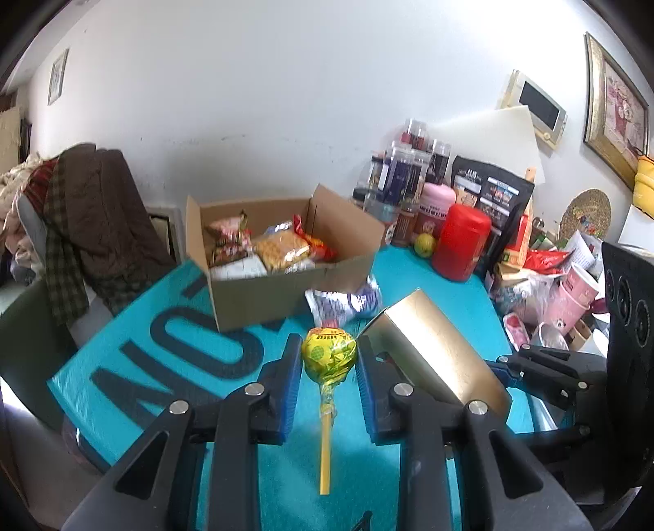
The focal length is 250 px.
I want to know how far the yellow-green lollipop near (328, 354) is from the camera. Use inches. Reply in plain English.
Answer: The distance between the lens and the yellow-green lollipop near (328, 354) is 4.1 in.
quick q: the green fruit near (425, 244) under 34 in from the cam? Write 1 for yes and 0 for no.
Answer: 1
Which of these two is further from the camera: the red canister near (459, 242), the open cardboard box near (285, 286)? Reply in plain English.
Answer: For the red canister near (459, 242) versus the open cardboard box near (285, 286), the deeper object is the red canister.
Tell me how far into the scene the gold box near (433, 355) sits, measured from the camera. Use inches. Reply in plain English.
Answer: In this image, the depth of the gold box near (433, 355) is roughly 4.5 in.
